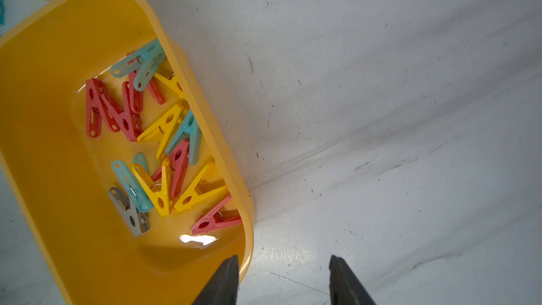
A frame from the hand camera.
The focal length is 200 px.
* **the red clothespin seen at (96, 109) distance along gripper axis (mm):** 148
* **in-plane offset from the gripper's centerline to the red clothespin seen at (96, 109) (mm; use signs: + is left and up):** (+202, +30)
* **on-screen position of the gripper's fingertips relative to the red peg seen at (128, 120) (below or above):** below
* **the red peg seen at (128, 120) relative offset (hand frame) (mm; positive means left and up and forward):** (+160, +23, +134)
